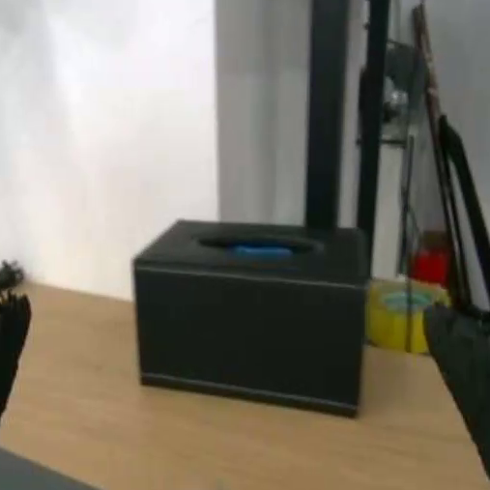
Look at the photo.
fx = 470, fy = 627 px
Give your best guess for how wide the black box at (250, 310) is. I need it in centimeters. 19.8 centimeters
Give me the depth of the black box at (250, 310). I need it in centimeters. 39.9 centimeters
